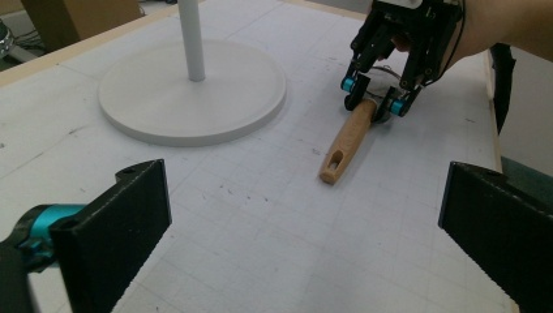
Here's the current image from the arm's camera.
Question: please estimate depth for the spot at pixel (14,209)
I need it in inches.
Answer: 8.2 in.

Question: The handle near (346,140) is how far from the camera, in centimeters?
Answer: It's 26.4 cm away.

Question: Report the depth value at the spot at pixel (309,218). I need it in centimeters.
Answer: The depth is 22.2 cm.

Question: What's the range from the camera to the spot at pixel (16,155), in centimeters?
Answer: That's 24.5 cm.

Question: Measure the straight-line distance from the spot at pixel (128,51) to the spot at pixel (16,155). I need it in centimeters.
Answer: I get 20.6 cm.

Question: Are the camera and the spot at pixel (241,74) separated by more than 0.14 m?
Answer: yes

